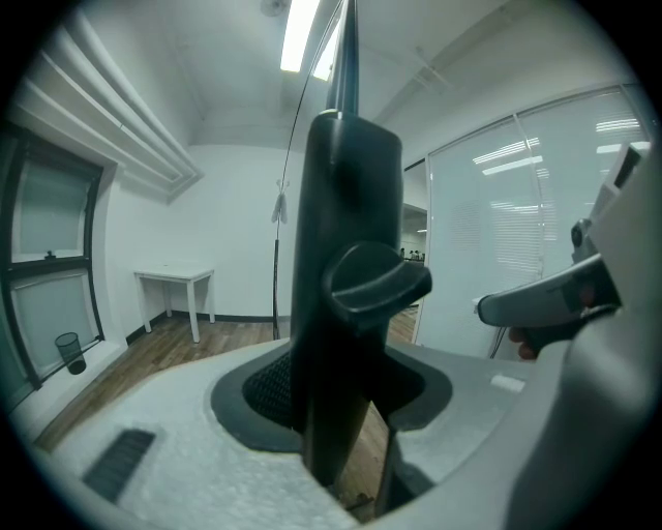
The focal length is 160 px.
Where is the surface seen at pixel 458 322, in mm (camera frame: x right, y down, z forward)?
(1264, 597, 1247)

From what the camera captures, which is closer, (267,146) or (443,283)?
(443,283)

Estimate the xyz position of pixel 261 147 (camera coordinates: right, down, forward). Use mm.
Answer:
(-1037, -1694, 1871)

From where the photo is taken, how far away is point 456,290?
4.301 ft

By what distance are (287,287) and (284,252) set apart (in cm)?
49.9

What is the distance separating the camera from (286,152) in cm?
198.9

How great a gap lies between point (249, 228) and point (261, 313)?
1206mm

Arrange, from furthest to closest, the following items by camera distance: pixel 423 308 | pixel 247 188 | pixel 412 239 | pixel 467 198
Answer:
pixel 412 239 > pixel 247 188 > pixel 423 308 > pixel 467 198

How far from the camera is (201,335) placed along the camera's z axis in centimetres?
146.8

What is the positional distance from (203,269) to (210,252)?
267mm

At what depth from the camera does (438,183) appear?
1485 mm

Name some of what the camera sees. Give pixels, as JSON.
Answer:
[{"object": "locking knob", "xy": [377, 280]}, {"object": "black side post", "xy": [348, 258]}]

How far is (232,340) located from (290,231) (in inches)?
62.31

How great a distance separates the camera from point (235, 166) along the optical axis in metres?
1.794

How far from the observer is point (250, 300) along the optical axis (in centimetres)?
202.5

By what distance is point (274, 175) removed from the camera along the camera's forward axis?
1.977m

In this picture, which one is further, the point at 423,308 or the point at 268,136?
the point at 268,136

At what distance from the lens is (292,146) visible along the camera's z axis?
205.1 centimetres
